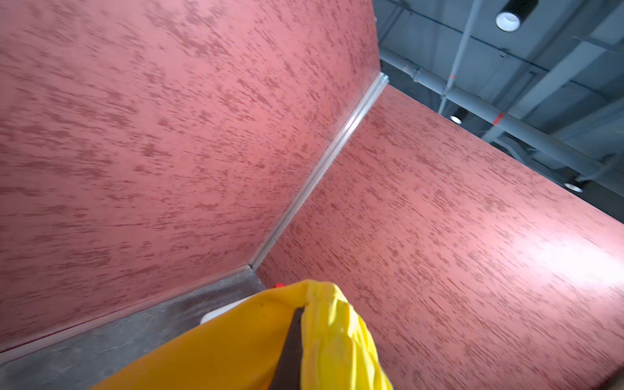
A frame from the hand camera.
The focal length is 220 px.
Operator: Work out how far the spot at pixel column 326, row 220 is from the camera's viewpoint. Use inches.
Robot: Around 36.4 in.
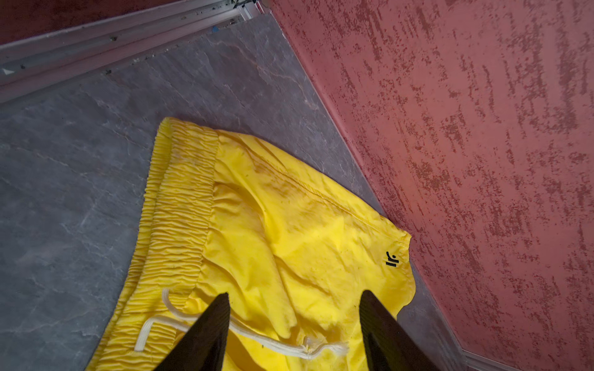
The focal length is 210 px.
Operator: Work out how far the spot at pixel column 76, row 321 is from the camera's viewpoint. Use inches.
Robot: Around 6.3 in.
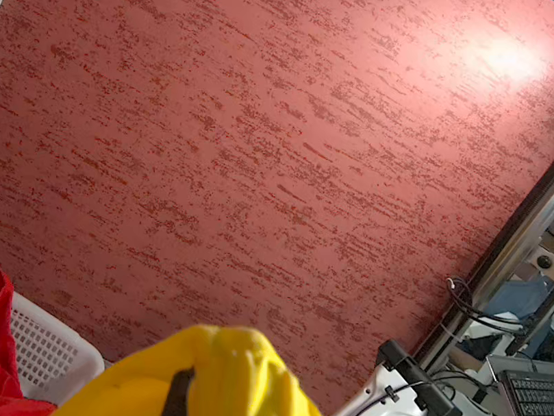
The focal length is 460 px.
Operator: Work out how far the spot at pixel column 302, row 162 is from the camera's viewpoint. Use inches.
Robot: Around 33.9 in.
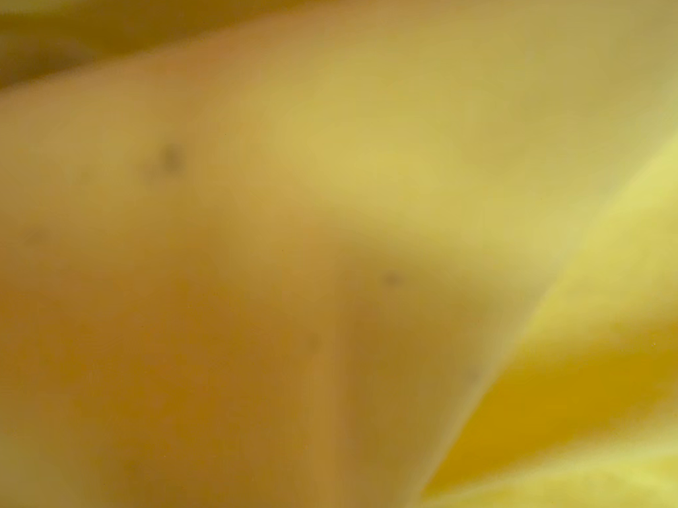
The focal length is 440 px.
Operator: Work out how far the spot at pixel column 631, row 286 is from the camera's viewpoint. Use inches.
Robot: Around 3.1 in.
